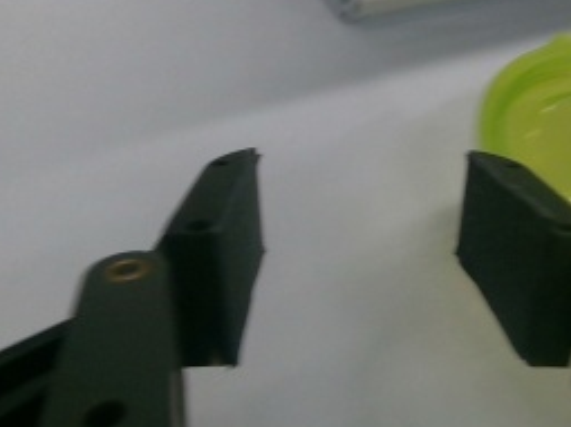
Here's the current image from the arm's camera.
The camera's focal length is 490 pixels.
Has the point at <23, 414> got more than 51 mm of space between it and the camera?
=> yes
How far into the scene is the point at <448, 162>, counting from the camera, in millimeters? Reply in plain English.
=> The point at <448, 162> appears at a camera distance of 215 mm.
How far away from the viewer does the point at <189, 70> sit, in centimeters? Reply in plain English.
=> From the lens, the point at <189, 70> is about 24.5 cm away.
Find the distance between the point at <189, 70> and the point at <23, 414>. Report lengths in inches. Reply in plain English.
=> Straight-line distance, the point at <189, 70> to the point at <23, 414>: 8.0 in.
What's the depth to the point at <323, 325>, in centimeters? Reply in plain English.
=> The z-distance from the camera to the point at <323, 325> is 17.2 cm.
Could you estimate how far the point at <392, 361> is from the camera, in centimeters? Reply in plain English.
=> Measured from the camera, the point at <392, 361> is 16.5 cm away.
